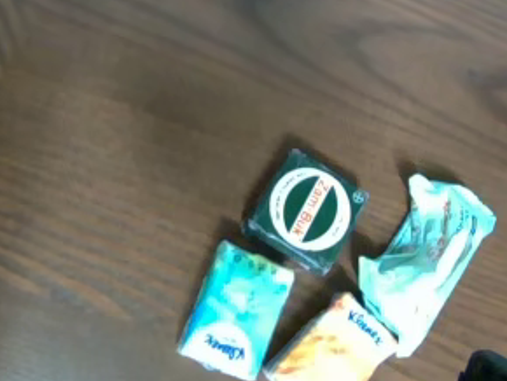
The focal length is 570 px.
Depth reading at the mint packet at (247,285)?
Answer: Approximately 14.1 in
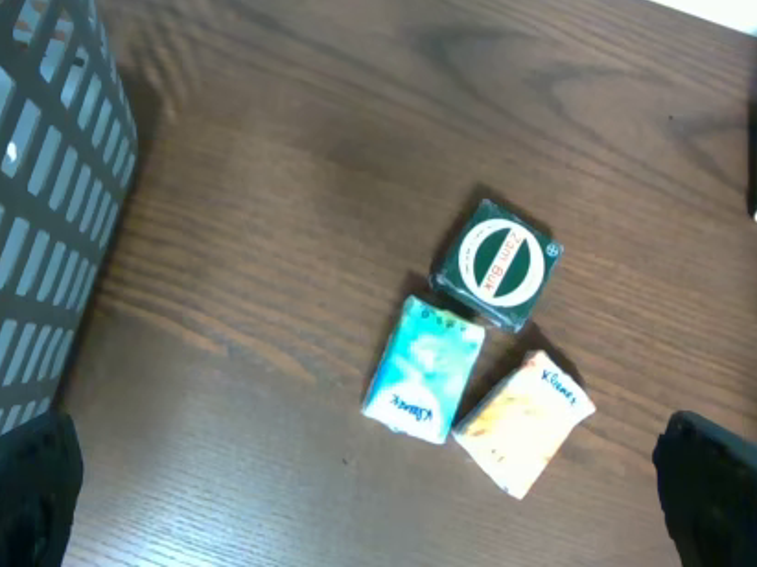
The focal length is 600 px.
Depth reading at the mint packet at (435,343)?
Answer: Approximately 14.0 in
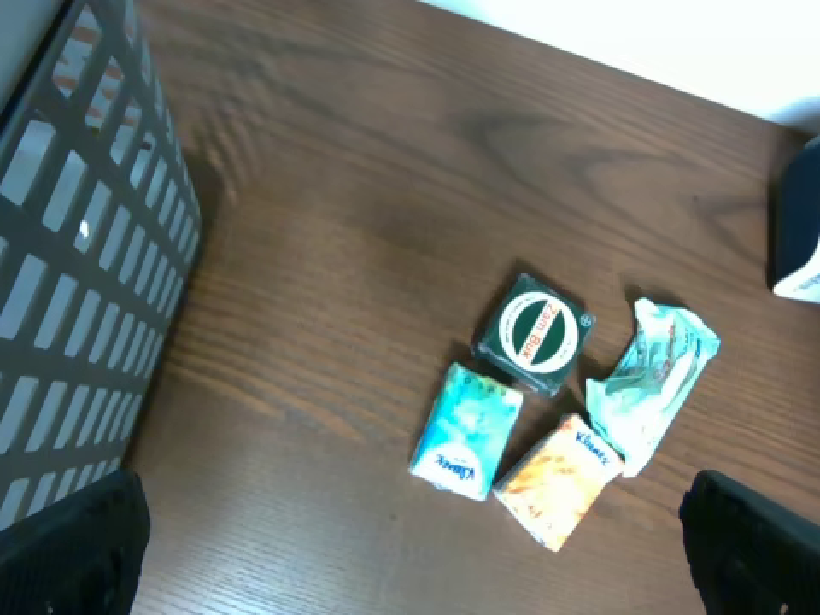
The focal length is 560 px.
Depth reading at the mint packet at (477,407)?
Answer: Approximately 14.1 in
